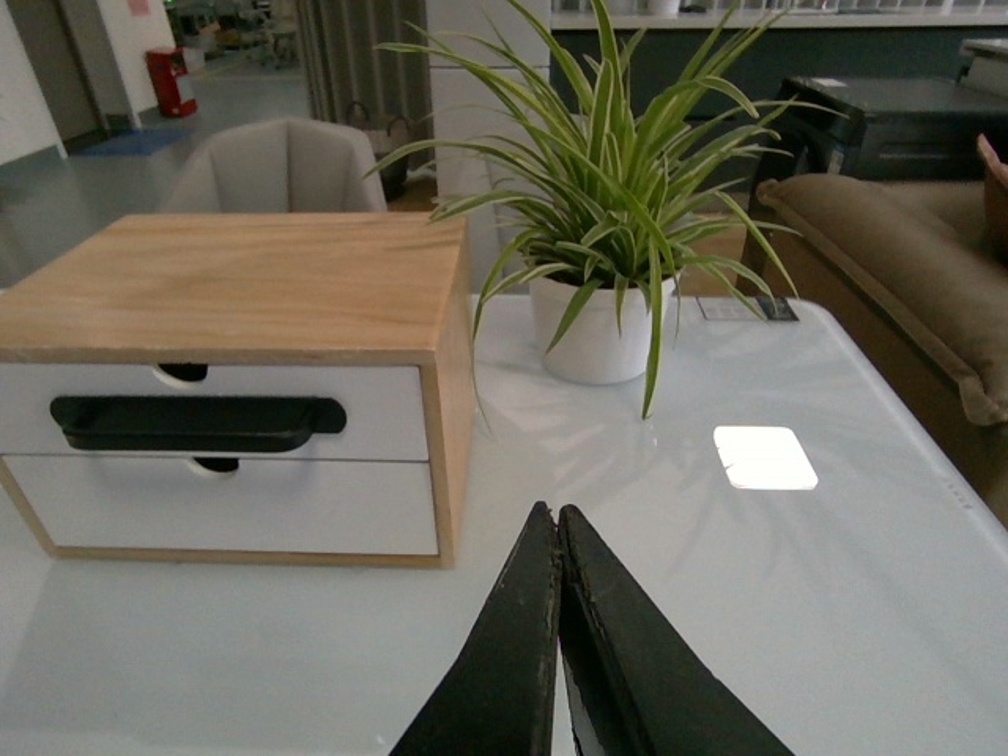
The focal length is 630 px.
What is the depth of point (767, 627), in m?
0.478
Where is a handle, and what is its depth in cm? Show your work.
Location: (100, 424)
Edge pixels: (57, 423), (343, 425)
Apparent span = sqrt((343 - 57)^2 + (425 - 423)^2) = 286 px
Actual span: about 19.1 cm
Distance from the camera = focal length * actual span / apparent span = 630 * 19.1 / 286 = 42.1 cm
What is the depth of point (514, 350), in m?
0.828
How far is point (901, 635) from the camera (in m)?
0.471
